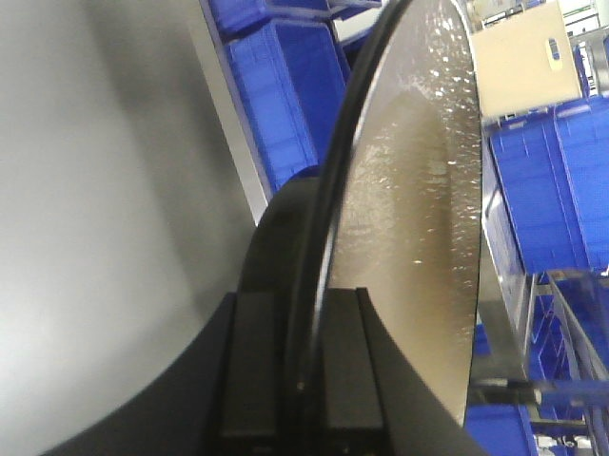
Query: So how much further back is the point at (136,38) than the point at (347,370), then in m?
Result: 1.41 metres
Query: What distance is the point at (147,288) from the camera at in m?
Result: 1.33 metres
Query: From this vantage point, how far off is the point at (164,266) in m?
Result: 1.39 metres
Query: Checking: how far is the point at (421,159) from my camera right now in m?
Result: 0.22 metres
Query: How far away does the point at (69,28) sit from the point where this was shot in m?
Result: 1.29 metres
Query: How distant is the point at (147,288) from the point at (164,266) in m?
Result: 0.09 metres
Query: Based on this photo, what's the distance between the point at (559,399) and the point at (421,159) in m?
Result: 0.99 metres
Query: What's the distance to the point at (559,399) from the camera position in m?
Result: 0.98 metres
